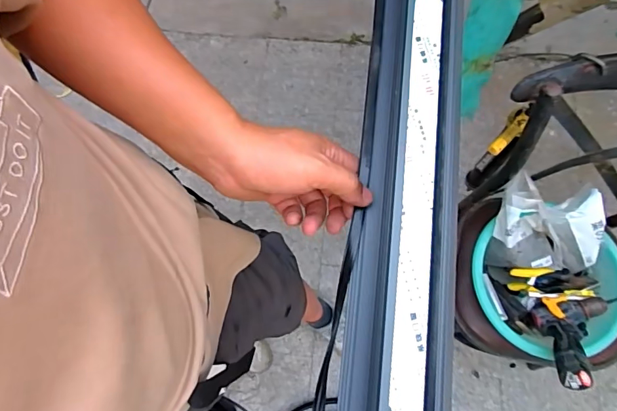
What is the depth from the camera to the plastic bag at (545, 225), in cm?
92.8
